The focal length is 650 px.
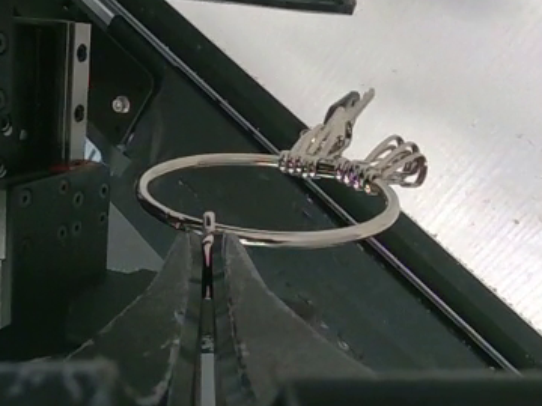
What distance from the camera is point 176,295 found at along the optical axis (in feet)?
0.33

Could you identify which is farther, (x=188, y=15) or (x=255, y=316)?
(x=188, y=15)

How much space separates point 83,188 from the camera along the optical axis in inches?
8.20

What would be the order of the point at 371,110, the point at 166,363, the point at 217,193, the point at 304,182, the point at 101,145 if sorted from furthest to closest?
1. the point at 101,145
2. the point at 217,193
3. the point at 304,182
4. the point at 371,110
5. the point at 166,363

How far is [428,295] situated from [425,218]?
1.99 inches

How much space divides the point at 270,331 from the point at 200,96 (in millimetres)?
387

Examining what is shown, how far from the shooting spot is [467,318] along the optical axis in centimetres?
40.9

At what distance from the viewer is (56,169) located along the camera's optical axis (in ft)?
0.67

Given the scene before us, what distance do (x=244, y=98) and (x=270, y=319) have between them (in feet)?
1.19

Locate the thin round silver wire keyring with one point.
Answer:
[283,242]

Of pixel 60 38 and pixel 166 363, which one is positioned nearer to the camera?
pixel 166 363

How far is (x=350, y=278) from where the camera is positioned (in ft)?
1.43

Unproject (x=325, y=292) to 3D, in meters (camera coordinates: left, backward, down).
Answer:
(-0.036, -0.447, 0.060)

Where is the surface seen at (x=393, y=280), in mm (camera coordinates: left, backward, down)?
(-76, -423, 49)

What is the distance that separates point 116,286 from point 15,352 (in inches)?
2.10

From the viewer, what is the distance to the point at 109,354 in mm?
78

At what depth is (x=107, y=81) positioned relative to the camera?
0.49m

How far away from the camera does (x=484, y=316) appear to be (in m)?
0.40
